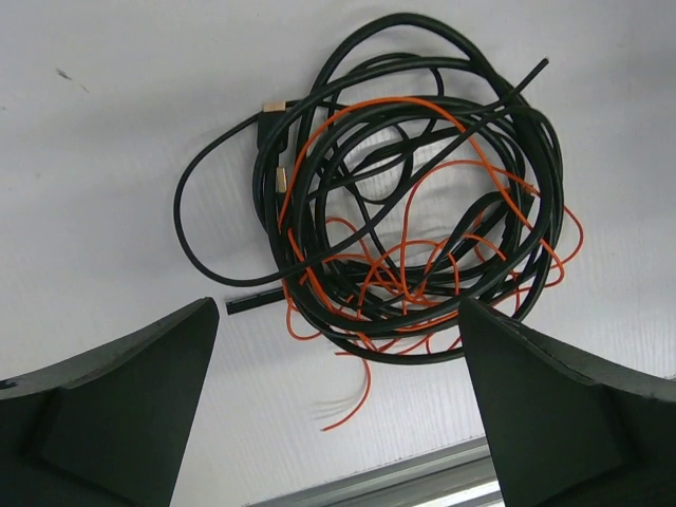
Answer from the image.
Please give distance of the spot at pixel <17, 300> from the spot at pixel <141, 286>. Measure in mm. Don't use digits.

Sixty-five millimetres

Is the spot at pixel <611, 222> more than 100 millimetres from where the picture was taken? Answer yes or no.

Yes

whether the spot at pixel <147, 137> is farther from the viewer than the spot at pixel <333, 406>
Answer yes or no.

No

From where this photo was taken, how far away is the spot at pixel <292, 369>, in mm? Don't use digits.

Two hundred forty-nine millimetres

